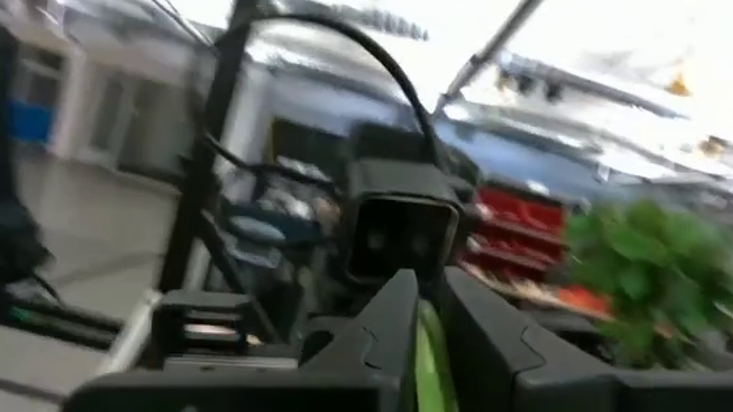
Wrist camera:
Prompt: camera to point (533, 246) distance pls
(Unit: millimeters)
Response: That's 3856 mm.

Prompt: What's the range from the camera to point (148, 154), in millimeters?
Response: It's 4739 mm away.

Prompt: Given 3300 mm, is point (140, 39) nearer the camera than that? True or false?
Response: false

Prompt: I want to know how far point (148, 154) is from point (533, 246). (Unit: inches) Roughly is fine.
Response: Straight line: 163 in.

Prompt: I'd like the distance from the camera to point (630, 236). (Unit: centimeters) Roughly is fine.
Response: It's 44 cm away.

